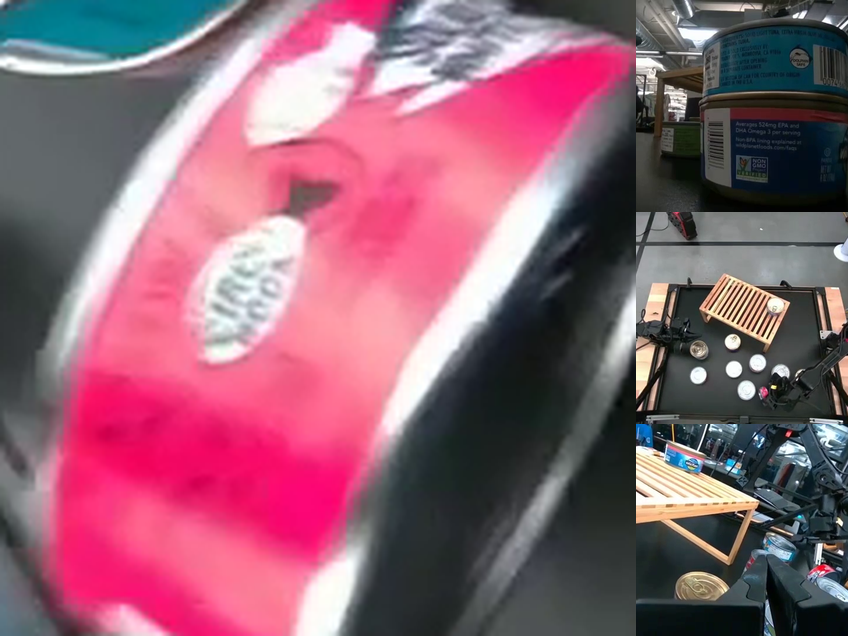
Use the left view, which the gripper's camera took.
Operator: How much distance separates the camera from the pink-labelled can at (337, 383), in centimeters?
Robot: 9.3cm.
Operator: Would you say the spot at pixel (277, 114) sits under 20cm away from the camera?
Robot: Yes.
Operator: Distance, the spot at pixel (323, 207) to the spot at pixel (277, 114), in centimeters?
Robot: 1.0cm.
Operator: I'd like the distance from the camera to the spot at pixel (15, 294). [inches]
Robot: 8.7in.
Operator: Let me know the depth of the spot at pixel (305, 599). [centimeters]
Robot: 9.6cm.
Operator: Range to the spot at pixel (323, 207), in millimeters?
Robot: 96mm.
